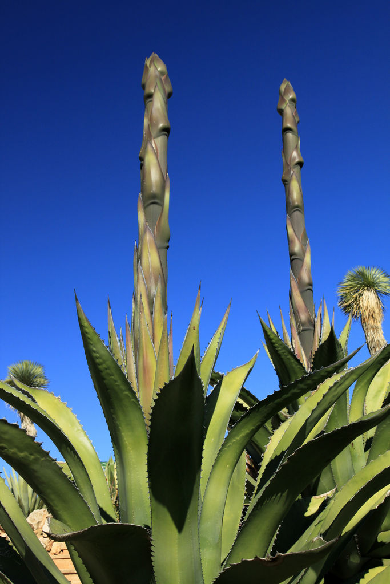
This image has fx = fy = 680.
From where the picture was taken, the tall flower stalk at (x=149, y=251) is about eleven feet away.
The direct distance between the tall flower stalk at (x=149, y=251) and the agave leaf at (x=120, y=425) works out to three feet.
